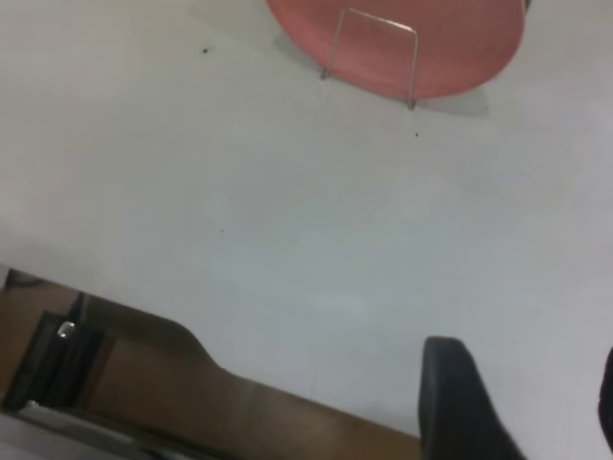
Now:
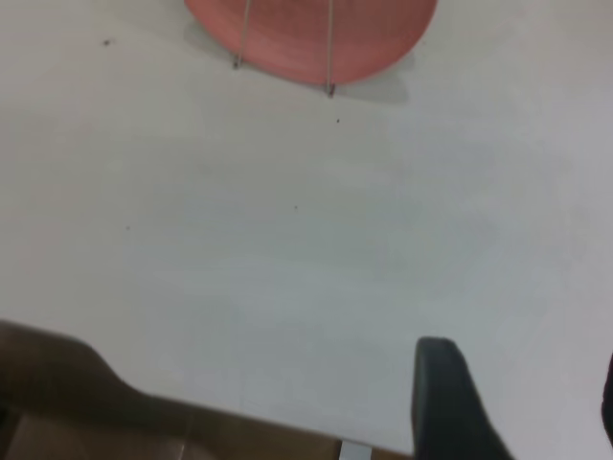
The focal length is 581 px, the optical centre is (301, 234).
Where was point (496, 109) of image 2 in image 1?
[576, 127]
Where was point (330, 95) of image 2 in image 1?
[412, 109]
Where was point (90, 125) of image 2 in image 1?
[193, 132]
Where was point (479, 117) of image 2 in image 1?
[557, 134]
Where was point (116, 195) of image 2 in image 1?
[213, 200]
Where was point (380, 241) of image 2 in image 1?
[447, 255]
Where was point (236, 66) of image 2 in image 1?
[323, 77]
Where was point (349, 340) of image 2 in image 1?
[409, 346]
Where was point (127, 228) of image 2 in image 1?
[222, 231]
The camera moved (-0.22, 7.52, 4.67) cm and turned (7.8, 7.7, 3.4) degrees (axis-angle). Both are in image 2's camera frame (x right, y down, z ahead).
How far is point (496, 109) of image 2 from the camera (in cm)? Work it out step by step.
In image 1: (576, 127)
Lens distortion: small
Without the rotation = (576, 127) rotated by (-7.8, -7.7, -3.4) degrees = (478, 198)
Parallax in y = 198 - 109 = 89 px
Pixels from centre = 198 - 234 = -36 px
Depth = (focal length * move down - pixels from centre * move ahead) / parallax = (581 * 7.52 - (-36) * 4.67) / 89 = (4369.12 - (-168.12)) / 89 = 4537.24 / 89 = 51.0 cm
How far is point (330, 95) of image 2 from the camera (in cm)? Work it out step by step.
In image 1: (412, 109)
Lens distortion: small
Without the rotation = (412, 109) rotated by (-7.8, -7.7, -3.4) degrees = (326, 187)
Parallax in y = 187 - 95 = 92 px
Pixels from centre = 187 - 234 = -47 px
Depth = (focal length * move down - pixels from centre * move ahead) / parallax = (581 * 7.52 - (-47) * 4.67) / 92 = (4369.12 - (-219.49)) / 92 = 4588.61 / 92 = 49.9 cm
